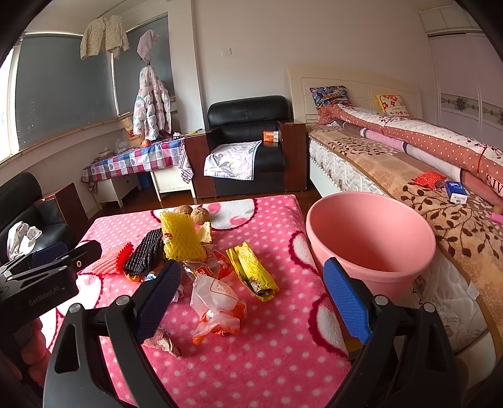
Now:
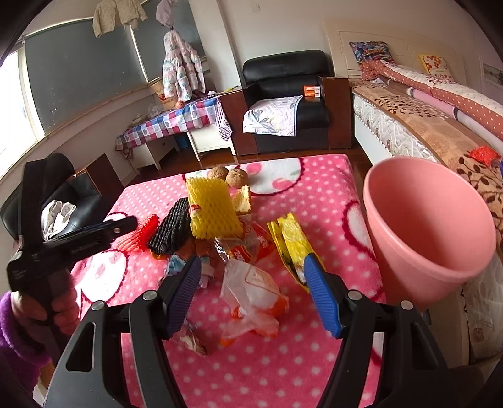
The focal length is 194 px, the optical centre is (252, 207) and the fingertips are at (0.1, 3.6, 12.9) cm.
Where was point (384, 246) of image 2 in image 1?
[324, 262]
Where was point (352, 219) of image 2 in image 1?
[296, 245]
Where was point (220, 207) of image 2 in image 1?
[188, 237]
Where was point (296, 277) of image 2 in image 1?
[252, 290]
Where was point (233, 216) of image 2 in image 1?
[198, 244]
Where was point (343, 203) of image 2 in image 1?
[289, 233]
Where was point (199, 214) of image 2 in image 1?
[171, 240]
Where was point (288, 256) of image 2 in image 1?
[244, 275]
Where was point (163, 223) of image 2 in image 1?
[137, 250]
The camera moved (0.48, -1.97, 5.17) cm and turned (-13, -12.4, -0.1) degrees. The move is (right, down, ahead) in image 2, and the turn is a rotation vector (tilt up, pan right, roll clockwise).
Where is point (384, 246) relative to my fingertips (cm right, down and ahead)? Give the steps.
In image 1: (324, 262)
Lens distortion: too large to triangulate
Depth by eye ≈ 16.7 cm
Right of the camera ≈ 13.9 cm
Down from the camera ≈ 4.2 cm
From the fingertips = (right, down, depth) - fingertips = (13.9, 4.2, 16.7) - (0.1, 3.6, 12.9) = (13.8, 0.6, 3.8) cm
Between the fingers? no
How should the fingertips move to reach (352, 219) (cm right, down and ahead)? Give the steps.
In image 1: (296, 245)
Lens distortion: noticeable, but triangulation still works here
Without the rotation = (296, 245) rotated by (13, 12.4, 0.1) degrees = (342, 202)
Disparity in y = 202 - 219 = -17 px
Pixels from centre = 202 - 207 = -5 px
Depth = (focal length * move down - pixels from centre * move ahead) / disparity = (194 * (-1.97) - (-5) * 5.17) / (-17) = (-382.18 - (-25.85)) / (-17) = -356.33 / (-17) = 21.0 cm
Right of the camera ≈ 12.0 cm
Down from the camera ≈ 1.5 cm
From the fingertips = (right, down, depth) - fingertips = (12.0, 1.5, 21.0) - (0.1, 3.6, 12.9) = (11.9, -2.1, 8.1) cm
Between the fingers? no
